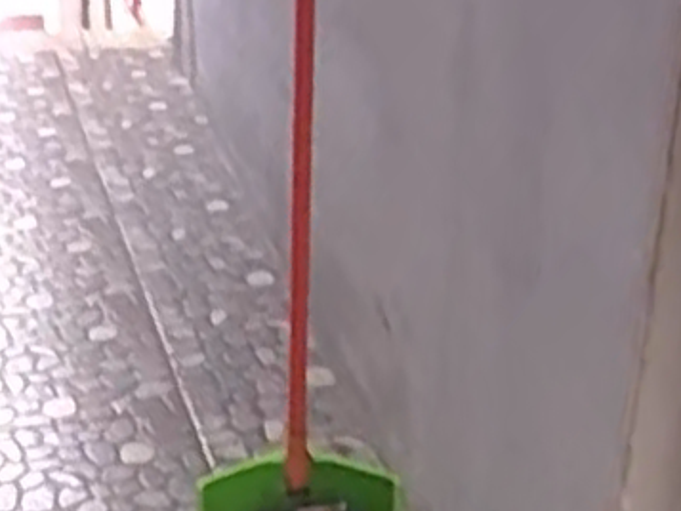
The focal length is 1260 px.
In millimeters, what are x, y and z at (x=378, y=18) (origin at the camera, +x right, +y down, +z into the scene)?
(44, -275, 1470)

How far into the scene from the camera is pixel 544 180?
1.160 m

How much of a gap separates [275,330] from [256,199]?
0.619 m

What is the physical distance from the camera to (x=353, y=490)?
1.513m

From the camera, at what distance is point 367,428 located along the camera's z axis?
5.528ft

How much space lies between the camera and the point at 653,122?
36.72 inches

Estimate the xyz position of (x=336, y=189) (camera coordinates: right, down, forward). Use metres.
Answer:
(-0.005, -0.090, 1.737)

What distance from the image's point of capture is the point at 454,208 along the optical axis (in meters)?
1.374

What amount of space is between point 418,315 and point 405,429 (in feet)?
0.507

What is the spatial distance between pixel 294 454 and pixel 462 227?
0.380 meters

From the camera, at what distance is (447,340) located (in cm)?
140.9

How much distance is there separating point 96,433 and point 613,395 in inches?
36.16

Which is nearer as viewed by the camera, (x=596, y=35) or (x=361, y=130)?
(x=596, y=35)

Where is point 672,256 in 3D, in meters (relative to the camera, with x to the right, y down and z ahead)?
(0.245, 0.001, 0.943)

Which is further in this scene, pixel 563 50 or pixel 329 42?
pixel 329 42

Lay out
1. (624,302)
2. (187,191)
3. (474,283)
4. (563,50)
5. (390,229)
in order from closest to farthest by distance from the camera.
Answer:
(624,302)
(563,50)
(474,283)
(390,229)
(187,191)

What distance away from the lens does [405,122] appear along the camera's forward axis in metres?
1.463

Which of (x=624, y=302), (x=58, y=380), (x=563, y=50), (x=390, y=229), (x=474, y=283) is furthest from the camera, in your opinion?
(x=58, y=380)

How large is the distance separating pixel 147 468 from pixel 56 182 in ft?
2.993

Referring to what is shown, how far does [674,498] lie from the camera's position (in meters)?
1.010

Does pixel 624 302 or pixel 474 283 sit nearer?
pixel 624 302

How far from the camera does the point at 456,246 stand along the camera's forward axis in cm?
138.2

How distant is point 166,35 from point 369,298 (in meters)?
1.304
